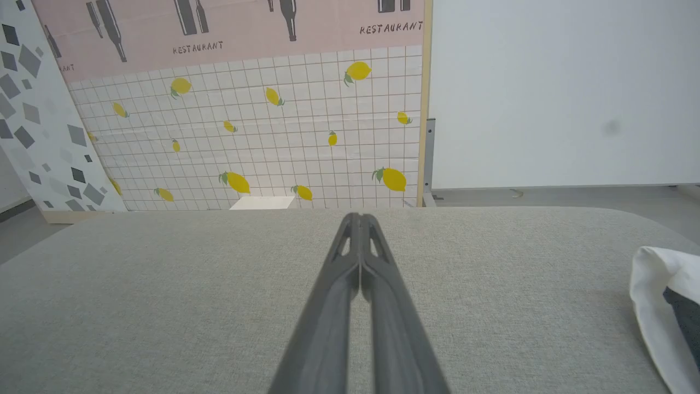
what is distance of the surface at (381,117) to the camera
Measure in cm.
86.0

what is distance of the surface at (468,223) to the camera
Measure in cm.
39.1

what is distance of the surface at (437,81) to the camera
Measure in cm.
93.7

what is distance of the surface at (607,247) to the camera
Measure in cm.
32.2

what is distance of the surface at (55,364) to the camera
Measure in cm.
23.2

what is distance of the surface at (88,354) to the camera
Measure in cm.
24.0

